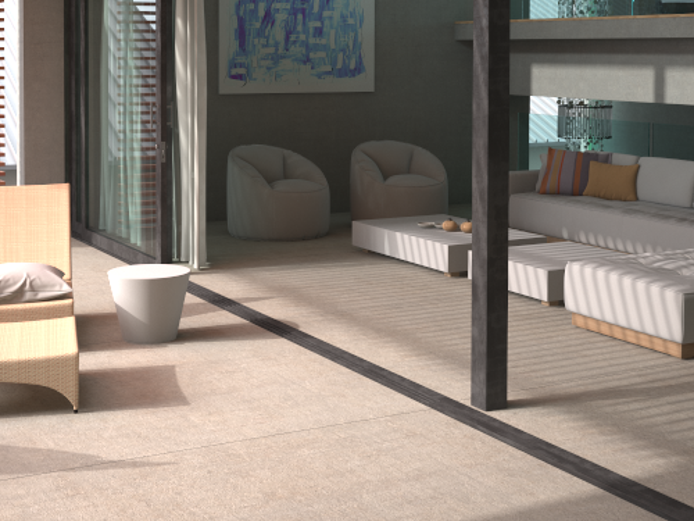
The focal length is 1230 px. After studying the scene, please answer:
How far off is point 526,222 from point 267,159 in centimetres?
240

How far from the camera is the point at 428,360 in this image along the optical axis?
22.0 ft

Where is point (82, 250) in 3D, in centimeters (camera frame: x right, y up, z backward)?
(-221, 9, -1035)

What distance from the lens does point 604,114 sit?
13.2m

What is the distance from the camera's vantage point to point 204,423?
5.68m

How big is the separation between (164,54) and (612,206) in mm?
3856

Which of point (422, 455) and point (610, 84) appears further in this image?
point (610, 84)

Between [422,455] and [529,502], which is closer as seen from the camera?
[529,502]

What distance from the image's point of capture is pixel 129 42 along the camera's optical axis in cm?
945

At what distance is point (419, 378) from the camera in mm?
6345

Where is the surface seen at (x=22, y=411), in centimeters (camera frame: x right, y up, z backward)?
(-150, -69, -585)

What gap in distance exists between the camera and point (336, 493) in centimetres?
481

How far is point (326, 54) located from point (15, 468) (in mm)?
7773

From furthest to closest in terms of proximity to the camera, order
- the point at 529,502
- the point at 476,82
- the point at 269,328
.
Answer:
the point at 269,328, the point at 476,82, the point at 529,502

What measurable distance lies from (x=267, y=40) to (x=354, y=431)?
6990mm

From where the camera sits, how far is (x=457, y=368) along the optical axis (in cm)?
653

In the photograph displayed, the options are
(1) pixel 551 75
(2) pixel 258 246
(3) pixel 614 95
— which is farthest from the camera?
(1) pixel 551 75

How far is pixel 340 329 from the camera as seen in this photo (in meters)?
7.41

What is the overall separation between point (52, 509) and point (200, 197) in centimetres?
486

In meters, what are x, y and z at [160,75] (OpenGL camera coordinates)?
(-1.36, 1.34, -8.84)

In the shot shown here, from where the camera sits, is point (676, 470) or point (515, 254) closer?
point (676, 470)

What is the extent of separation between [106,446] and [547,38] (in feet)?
24.5

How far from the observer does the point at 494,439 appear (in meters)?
5.45
